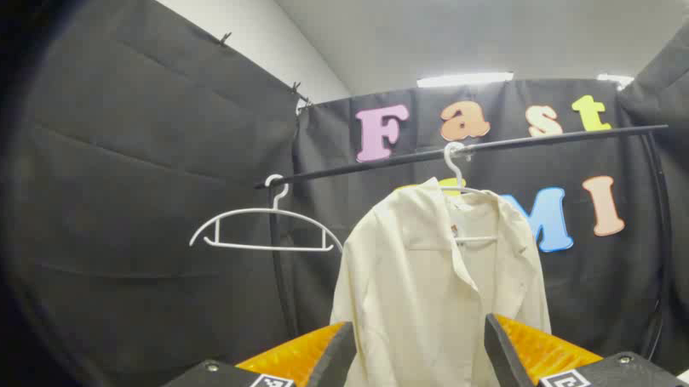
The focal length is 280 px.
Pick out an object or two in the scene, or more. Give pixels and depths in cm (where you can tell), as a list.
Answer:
- empty white hanger [265, 224]
- cream long-sleeved shirt [433, 303]: 39.6 cm
- black metal rail [467, 149]: 48.1 cm
- white wire hanger [459, 186]

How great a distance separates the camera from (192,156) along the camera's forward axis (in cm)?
96.1

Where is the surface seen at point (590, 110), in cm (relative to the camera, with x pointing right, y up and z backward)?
(110.5, 44.6, -81.8)

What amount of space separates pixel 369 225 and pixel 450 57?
2.841 m

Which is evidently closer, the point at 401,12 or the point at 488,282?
the point at 488,282

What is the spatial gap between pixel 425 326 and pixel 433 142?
105.8cm

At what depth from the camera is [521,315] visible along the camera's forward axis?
0.397 metres

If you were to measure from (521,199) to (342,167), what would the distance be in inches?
31.29

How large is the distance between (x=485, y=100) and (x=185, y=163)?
1413 mm

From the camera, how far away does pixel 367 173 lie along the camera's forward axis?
4.308ft

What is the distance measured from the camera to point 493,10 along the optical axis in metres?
1.653

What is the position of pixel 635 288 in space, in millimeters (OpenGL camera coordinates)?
(1040, -446, -508)

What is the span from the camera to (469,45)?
7.167 feet

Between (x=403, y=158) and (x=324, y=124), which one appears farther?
(x=324, y=124)

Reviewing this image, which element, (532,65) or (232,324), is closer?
(232,324)

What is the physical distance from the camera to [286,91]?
154.8 cm

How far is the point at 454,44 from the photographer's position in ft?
7.288

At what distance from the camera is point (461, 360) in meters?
0.368
